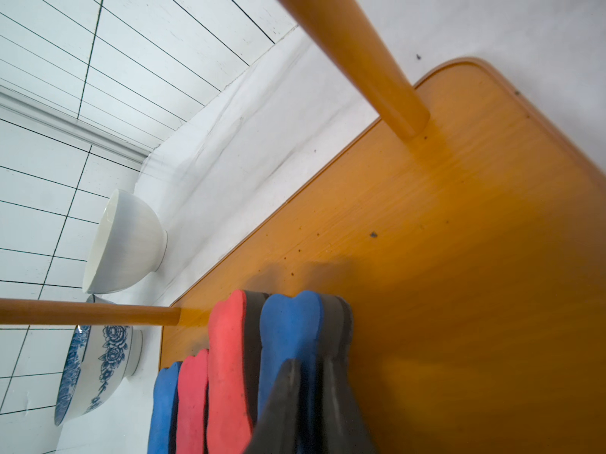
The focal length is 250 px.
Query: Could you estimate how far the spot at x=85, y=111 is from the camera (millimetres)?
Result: I'd say 507 millimetres.
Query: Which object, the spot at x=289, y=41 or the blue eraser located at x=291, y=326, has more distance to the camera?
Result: The spot at x=289, y=41, it's more distant.
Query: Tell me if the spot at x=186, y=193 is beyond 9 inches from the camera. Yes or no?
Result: yes
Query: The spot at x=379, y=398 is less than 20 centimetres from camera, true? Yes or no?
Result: yes
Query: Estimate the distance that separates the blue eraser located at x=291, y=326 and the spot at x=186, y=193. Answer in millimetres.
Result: They're about 309 millimetres apart.
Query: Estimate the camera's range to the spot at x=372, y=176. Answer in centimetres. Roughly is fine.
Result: About 13 centimetres from the camera.
